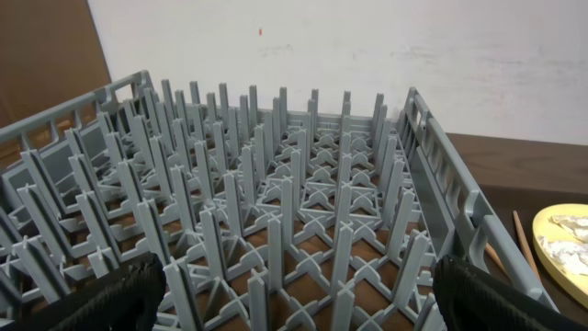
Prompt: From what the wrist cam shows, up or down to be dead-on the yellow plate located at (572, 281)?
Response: I'd say down.

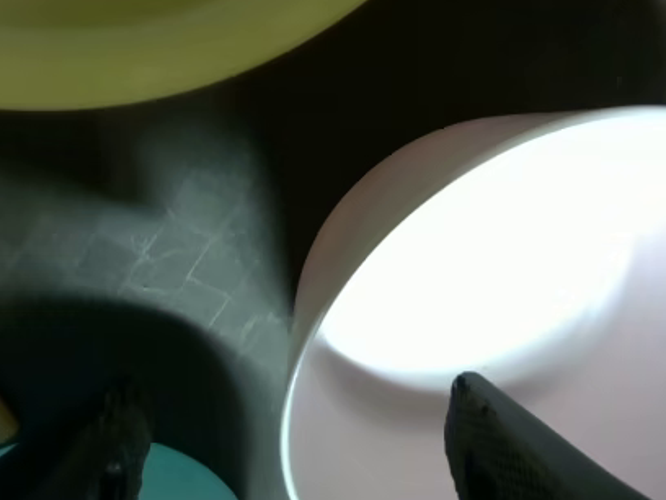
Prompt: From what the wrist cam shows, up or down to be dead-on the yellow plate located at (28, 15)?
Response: I'd say up.

